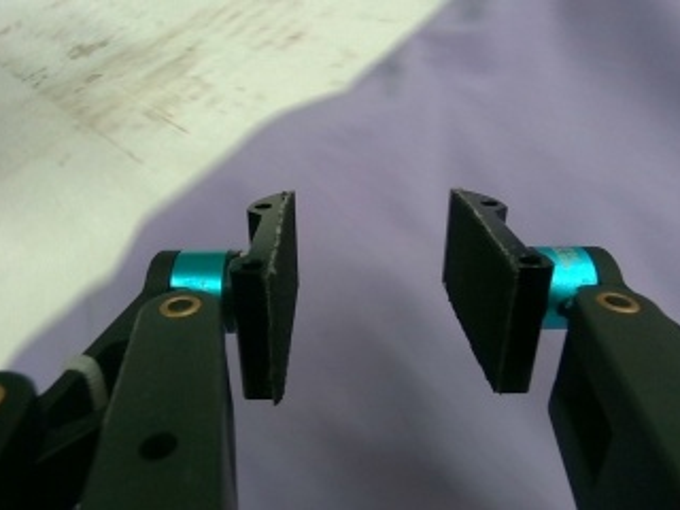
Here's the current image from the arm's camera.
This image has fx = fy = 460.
Prompt: Work out how far the surface at (81, 392) is from the camera's viewpoint.
A. 1.9 inches
B. 5.4 inches
C. 3.8 inches
D. 2.7 inches
Response: D. 2.7 inches

Prompt: need distance the surface at (81, 392) to the purple cloth near (574, 105)
A. 7.3 inches
B. 3.8 inches
Response: A. 7.3 inches

Prompt: What distance is there between the surface at (653, 37) and the surface at (360, 52)?
A. 10.2 inches
B. 21.4 inches
C. 2.3 inches
D. 4.9 inches
Response: D. 4.9 inches

Prompt: How far off is the purple cloth near (574, 105) from whoever took this picture?
A. 13.8 inches
B. 7.0 inches
Response: B. 7.0 inches

Prompt: Is the surface at (139, 56) or is the surface at (521, 236) the farther one from the camera?
A. the surface at (521, 236)
B. the surface at (139, 56)
Response: B. the surface at (139, 56)

Prompt: For this photo, is the surface at (353, 436) or the surface at (653, 37) closer to the camera?
A. the surface at (653, 37)
B. the surface at (353, 436)
Response: B. the surface at (353, 436)

Prompt: Along the viewing direction, how far away is the surface at (360, 52)?
A. 29.0 inches
B. 8.4 inches
C. 15.6 inches
Response: B. 8.4 inches

